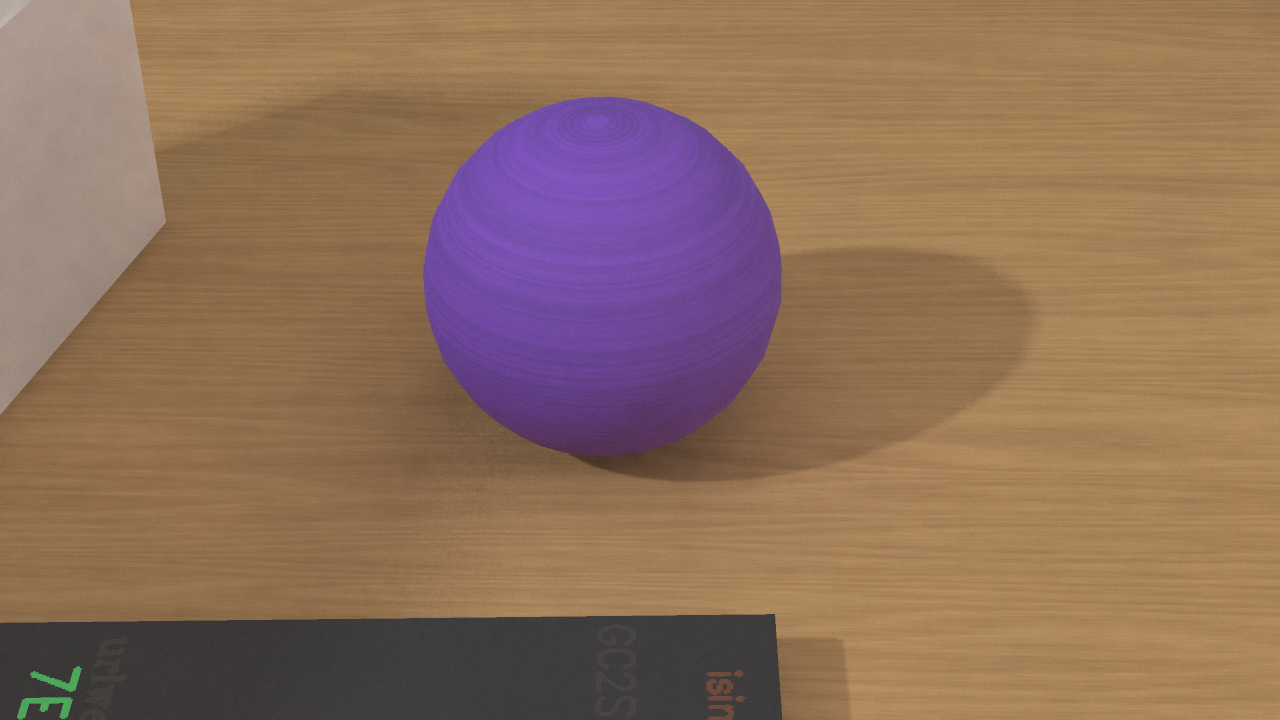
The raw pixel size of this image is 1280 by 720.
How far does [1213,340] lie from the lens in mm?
460

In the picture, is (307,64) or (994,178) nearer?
(994,178)

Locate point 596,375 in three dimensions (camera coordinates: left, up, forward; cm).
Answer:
(0.8, -0.3, 39.4)

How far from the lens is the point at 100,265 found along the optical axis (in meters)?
0.475

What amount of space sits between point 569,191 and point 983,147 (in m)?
0.161

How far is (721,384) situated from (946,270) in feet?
0.309

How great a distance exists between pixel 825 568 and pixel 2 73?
0.180m

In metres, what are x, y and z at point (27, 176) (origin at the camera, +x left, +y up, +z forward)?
(0.119, 0.036, 0.441)

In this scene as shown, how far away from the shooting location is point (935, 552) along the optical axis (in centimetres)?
40.8

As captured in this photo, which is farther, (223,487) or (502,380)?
(223,487)

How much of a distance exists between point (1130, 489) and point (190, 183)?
22.5cm

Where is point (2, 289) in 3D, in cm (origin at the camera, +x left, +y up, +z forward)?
(12.3, 1.4, 43.8)

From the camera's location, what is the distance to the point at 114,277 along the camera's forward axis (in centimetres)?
48.2

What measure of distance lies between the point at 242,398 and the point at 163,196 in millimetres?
82

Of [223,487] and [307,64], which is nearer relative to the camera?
[223,487]

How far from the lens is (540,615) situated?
1.300 feet

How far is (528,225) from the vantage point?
1.286 ft

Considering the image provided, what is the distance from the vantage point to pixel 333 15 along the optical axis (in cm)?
58.2

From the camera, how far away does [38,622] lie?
1.247 feet

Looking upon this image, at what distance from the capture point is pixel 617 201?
39.1cm

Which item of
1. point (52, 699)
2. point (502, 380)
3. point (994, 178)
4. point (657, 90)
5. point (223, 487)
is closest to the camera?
point (52, 699)

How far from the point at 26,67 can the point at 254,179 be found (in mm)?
89

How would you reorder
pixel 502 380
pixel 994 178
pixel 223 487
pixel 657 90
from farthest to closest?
pixel 657 90 → pixel 994 178 → pixel 223 487 → pixel 502 380
